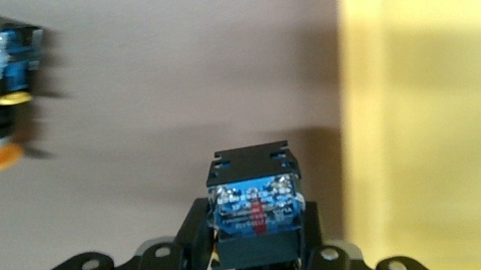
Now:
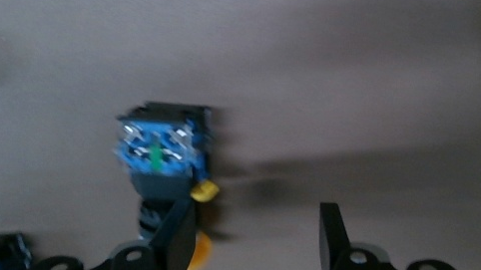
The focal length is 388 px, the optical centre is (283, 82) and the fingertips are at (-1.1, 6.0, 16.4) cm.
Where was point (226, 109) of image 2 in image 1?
[57, 31]
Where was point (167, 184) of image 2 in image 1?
out of view
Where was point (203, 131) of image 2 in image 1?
[24, 43]
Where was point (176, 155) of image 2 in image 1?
out of view
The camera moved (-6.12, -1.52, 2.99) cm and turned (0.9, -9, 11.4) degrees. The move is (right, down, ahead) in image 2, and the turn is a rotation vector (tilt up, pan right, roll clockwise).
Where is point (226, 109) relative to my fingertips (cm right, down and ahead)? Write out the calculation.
In image 1: (57, 31)
Lens distortion: small
Corrected for the turn = (57, 31) rotated by (-0.9, 9, -11.4) degrees = (128, 77)
Disparity in x = 128 - 226 = -98 px
Pixels from centre = 128 - 283 = -155 px
Depth = (focal length * move right - pixels from centre * move ahead) / disparity = (388 * (-6.12) - (-155) * 2.99) / (-98) = (-2374.56 - (-463.45)) / (-98) = -1911.11 / (-98) = 19.5 cm
Right of the camera = (x - centre x) * depth / focal length = (226 - 283) * 19.5 / 388 = -2.9 cm
Down from the camera = (y - centre y) * depth / focal length = (109 - 82) * 19.5 / 388 = 1.4 cm
From the fingertips = (right, down, depth) - fingertips = (-2.9, 1.4, 19.5) - (-1.1, 6.0, 16.4) = (-1.8, -4.6, 3.1) cm
Between the fingers? no
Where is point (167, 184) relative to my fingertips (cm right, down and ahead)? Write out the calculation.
In image 1: out of view, so can't triangulate
Depth by eye ≈ 17.0 cm
Right of the camera = (x - centre x) * depth / focal length = (167 - 283) * 17.0 / 388 = -5.1 cm
Down from the camera = (y - centre y) * depth / focal length = (184 - 82) * 17.0 / 388 = 4.5 cm
From the fingertips = (right, down, depth) - fingertips = (-5.1, 4.5, 17.0) - (-1.1, 6.0, 16.4) = (-4.0, -1.5, 0.6) cm
Between the fingers? maybe
